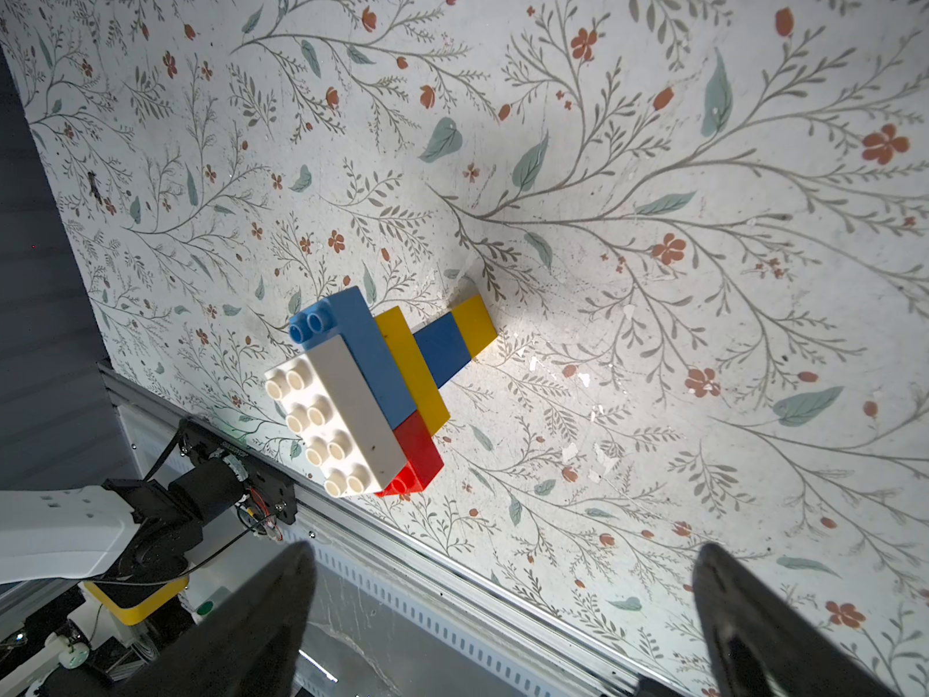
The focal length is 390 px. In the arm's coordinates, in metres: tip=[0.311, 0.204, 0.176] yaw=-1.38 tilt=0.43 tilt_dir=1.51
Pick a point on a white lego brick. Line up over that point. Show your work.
White lego brick: at (321, 390)
Where the gripper would land: (622, 335)
Offset right in the picture ≈ -0.099 m
Offset up in the picture ≈ 0.007 m (measured in the arm's xy plane; from this camera angle, the point appears below the landing spot)
Picture right, in the arm's axes = (cos(yaw), sin(yaw)) = (cos(-1.38), sin(-1.38)) = (0.190, -0.982)
Picture up, in the arm's axes = (-sin(yaw), cos(yaw)) = (0.982, 0.190)
Move = offset right * picture right + offset up * picture up = -0.099 * (0.190, -0.982) + 0.007 * (0.982, 0.190) = (-0.012, 0.099) m
Goal = tip + move = (0.311, 0.204) + (-0.012, 0.099) = (0.299, 0.303) m
Distance to move = sqrt((-0.012)^2 + 0.099^2) = 0.100 m
Lined up already (within 0.02 m)? 0.100 >= 0.02, so no
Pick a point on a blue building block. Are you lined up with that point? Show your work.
Blue building block: at (440, 342)
Where the gripper would land: (622, 335)
Offset right in the picture ≈ -0.094 m
Offset up in the picture ≈ 0.001 m
Picture right, in the arm's axes = (cos(yaw), sin(yaw)) = (cos(-1.38), sin(-1.38)) = (0.190, -0.982)
Picture up, in the arm's axes = (-sin(yaw), cos(yaw)) = (0.982, 0.190)
Move = offset right * picture right + offset up * picture up = -0.094 * (0.190, -0.982) + 0.001 * (0.982, 0.190) = (-0.017, 0.092) m
Goal = tip + move = (0.311, 0.204) + (-0.017, 0.092) = (0.294, 0.296) m
Distance to move = sqrt((-0.017)^2 + 0.092^2) = 0.094 m
Lined up (within 0.02 m)? 0.094 >= 0.02, so no
